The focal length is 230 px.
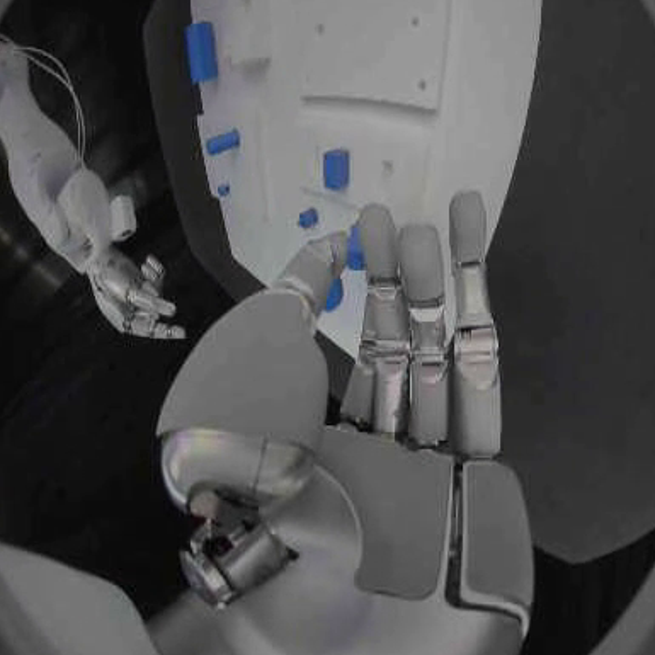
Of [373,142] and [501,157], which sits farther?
[373,142]

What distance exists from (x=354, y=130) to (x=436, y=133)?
5.6 centimetres

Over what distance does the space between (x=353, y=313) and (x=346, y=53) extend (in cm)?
19.1

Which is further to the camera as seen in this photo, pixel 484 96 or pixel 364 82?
pixel 364 82

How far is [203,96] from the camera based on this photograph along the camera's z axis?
0.222m

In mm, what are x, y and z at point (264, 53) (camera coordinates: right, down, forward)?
(-56, -186, 138)

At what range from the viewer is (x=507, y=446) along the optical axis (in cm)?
20.1

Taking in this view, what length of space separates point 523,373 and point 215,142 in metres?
0.335

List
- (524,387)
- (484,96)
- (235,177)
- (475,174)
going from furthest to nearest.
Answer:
(235,177) > (524,387) > (475,174) > (484,96)

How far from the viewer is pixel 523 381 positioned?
155 millimetres

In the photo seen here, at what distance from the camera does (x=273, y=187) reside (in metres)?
0.228

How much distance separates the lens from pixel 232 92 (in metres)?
0.191

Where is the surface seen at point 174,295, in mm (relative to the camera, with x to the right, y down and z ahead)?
(-762, -113, 1007)

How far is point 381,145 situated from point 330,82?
54 millimetres

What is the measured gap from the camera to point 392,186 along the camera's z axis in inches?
5.51

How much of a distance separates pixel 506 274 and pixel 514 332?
41 millimetres

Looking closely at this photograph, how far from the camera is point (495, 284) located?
140mm

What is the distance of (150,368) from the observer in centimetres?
78.5

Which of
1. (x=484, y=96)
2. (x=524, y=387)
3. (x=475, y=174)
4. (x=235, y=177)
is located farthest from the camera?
(x=235, y=177)

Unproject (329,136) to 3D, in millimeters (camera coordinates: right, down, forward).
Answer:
(1, -114, 150)

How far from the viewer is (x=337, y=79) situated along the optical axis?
12.1 centimetres

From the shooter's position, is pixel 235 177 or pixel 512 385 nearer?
pixel 512 385

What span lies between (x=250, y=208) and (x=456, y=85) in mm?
237
